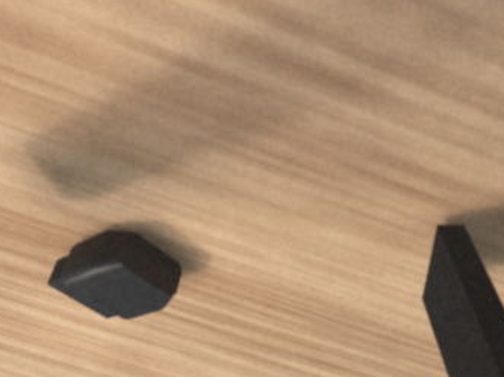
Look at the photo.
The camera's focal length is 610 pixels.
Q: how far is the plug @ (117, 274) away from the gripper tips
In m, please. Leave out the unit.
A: 0.022
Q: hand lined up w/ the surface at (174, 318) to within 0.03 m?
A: Nope
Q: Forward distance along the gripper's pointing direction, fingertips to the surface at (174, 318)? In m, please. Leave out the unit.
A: 0.028
